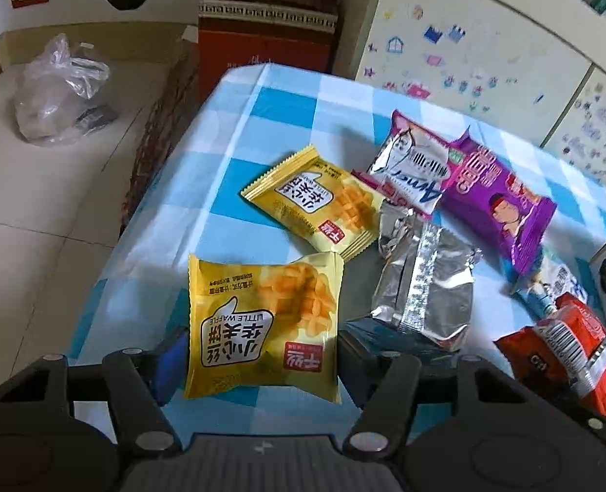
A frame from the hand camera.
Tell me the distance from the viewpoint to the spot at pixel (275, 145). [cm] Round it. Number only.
27
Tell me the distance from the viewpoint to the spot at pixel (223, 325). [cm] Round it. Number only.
13
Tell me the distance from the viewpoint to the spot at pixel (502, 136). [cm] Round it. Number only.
37
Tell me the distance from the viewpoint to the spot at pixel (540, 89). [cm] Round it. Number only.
32
